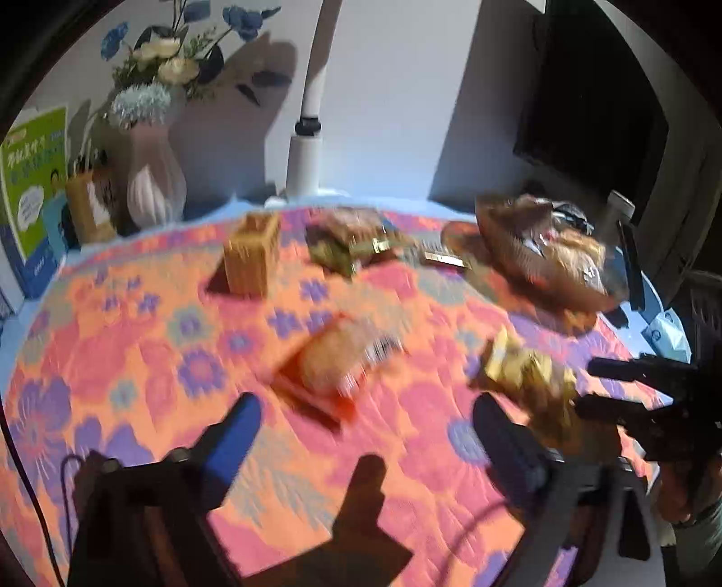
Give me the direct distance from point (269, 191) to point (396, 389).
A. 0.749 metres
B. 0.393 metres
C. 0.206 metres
B. 0.393 metres
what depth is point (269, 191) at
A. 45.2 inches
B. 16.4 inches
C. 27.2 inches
B. 16.4 inches
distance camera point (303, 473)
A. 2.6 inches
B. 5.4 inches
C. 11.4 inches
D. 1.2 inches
B. 5.4 inches
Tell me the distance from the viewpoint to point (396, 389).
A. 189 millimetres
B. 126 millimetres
A. 189 millimetres
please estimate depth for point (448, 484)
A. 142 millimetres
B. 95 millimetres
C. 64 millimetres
A. 142 millimetres
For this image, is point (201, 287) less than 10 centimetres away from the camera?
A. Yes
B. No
B. No
